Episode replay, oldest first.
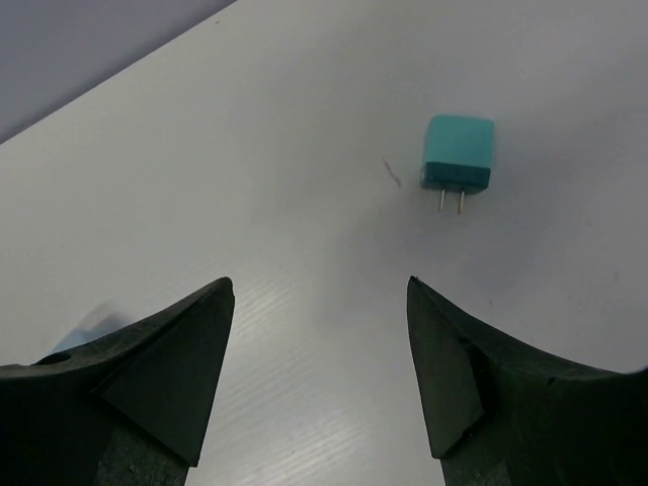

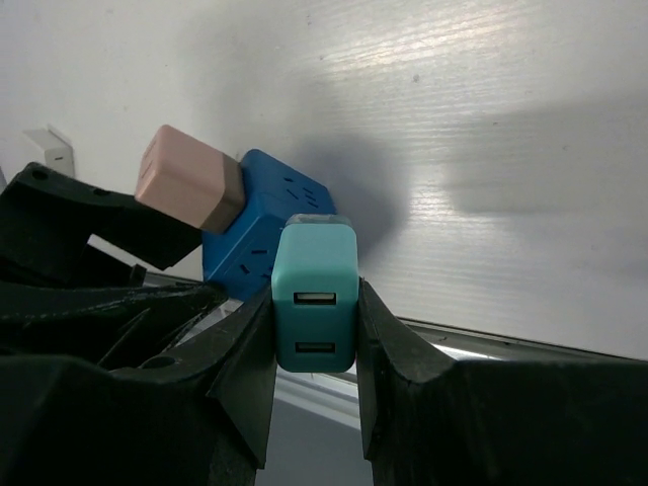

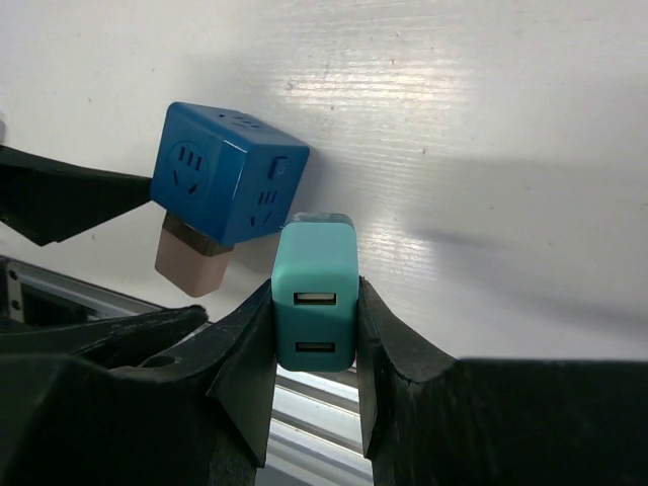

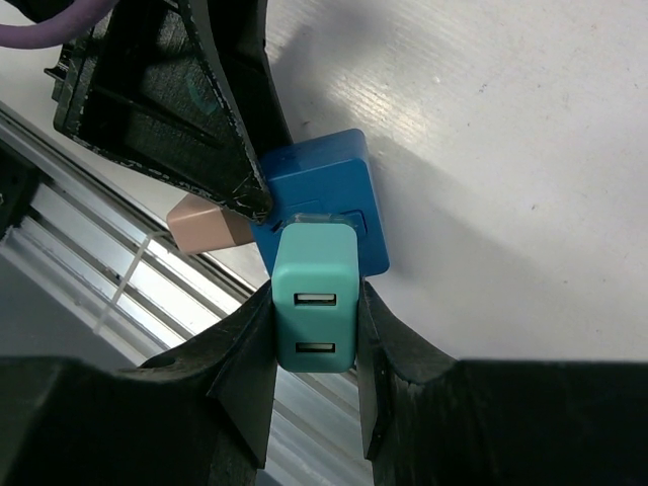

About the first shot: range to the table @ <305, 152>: 27.7 cm.
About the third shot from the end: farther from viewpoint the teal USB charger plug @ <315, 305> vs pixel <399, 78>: Pixel <399, 78>.
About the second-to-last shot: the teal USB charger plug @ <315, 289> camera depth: 11.5 cm.
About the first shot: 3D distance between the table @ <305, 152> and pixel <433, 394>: 20.2 cm.
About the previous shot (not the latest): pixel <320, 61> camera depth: 22.9 cm.
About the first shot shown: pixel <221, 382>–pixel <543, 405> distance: 25.6 cm.
